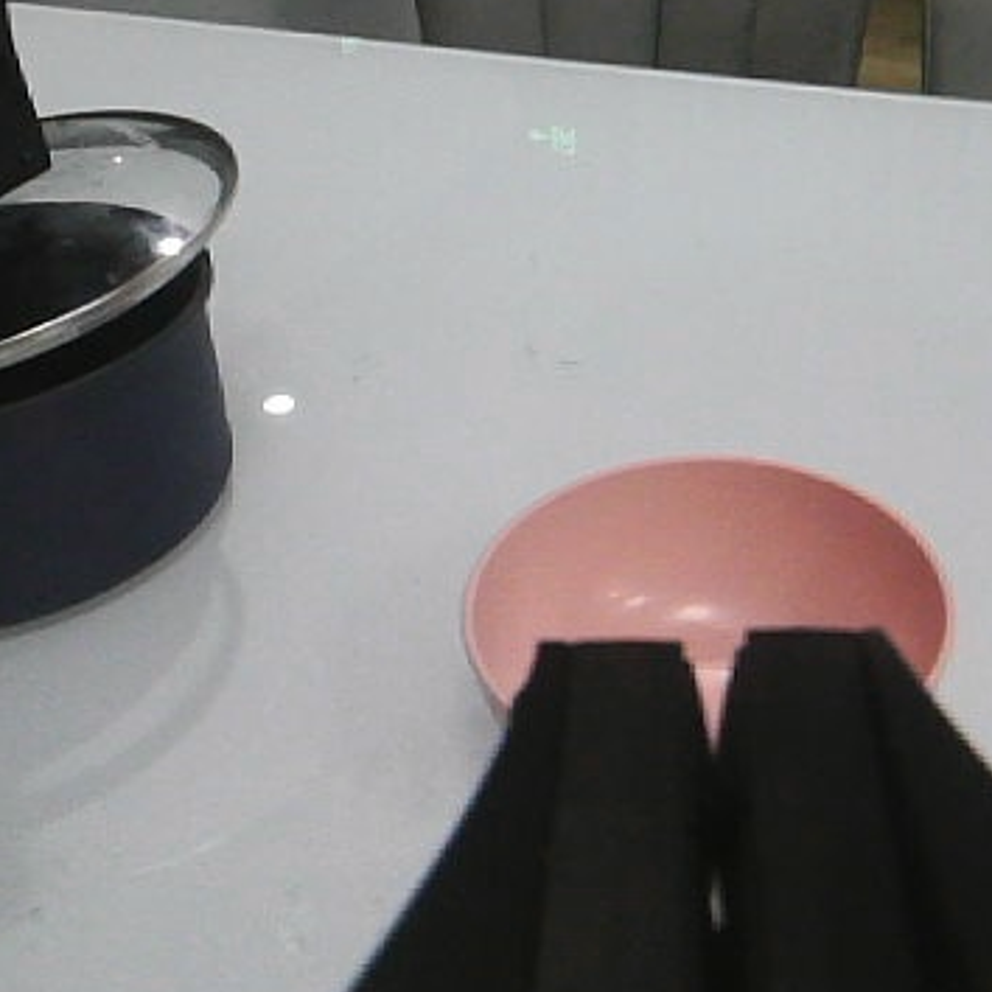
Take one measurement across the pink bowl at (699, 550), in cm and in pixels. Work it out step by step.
Actual size ≈ 13.1 cm
Opposite edges: (469, 592), (945, 592)
Size in pixels = 945 - 469 = 476 px
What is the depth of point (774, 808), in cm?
9.2
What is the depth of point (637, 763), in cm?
9.4
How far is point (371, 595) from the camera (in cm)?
46.8
